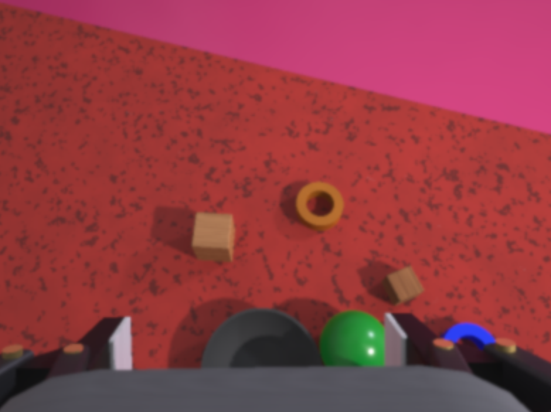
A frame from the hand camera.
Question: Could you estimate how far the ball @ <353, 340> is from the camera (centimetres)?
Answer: 46.2 cm

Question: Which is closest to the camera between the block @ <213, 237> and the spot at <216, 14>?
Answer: the block @ <213, 237>

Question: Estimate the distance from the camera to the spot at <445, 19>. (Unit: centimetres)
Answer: 152.7 cm

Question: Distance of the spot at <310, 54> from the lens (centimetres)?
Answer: 147.2 cm

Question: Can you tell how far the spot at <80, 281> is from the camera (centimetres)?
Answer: 54.4 cm

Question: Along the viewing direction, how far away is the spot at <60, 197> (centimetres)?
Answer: 58.1 cm

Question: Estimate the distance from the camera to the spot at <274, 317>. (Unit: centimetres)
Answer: 50.7 cm

